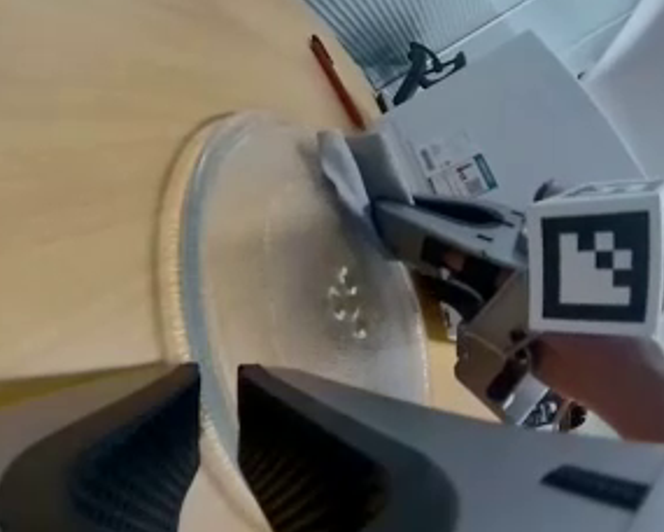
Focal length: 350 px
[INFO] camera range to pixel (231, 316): 140 mm.
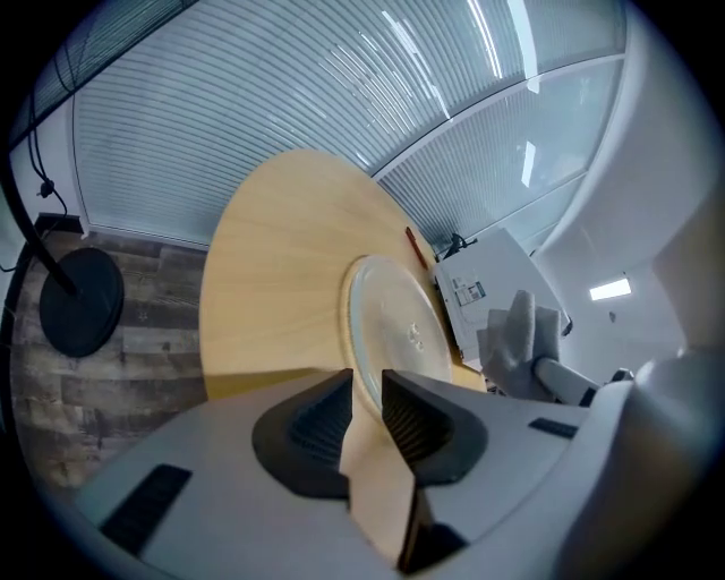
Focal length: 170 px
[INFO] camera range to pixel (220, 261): 86 mm.
